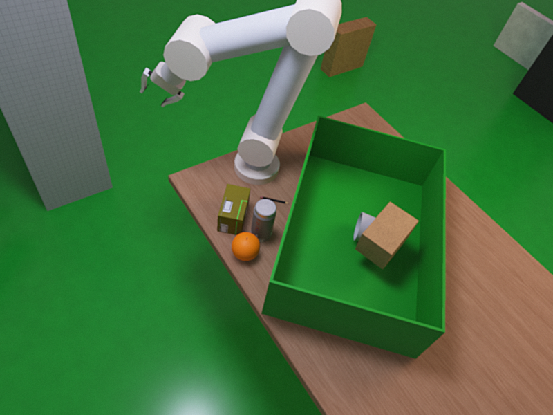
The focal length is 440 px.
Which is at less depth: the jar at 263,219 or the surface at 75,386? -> Measured from the camera, the closer of the jar at 263,219 and the surface at 75,386 is the jar at 263,219.
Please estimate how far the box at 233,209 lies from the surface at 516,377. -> distance from the box at 233,209 to the surface at 516,377 is roughly 0.84 m
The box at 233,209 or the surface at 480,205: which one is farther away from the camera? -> Between the box at 233,209 and the surface at 480,205, the object deeper in the scene is the surface at 480,205.
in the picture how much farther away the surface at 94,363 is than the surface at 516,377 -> The range offset of the surface at 94,363 beyond the surface at 516,377 is 0.56 m.
